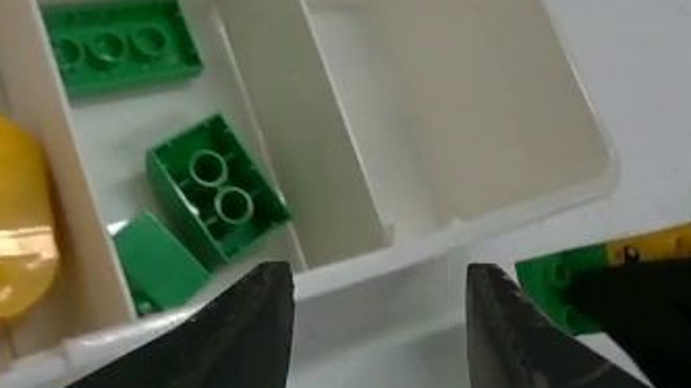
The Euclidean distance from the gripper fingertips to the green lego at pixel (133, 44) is 0.190 m.
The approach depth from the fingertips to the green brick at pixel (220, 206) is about 0.098 m.
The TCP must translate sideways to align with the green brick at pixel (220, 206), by 0.066 m to the left.
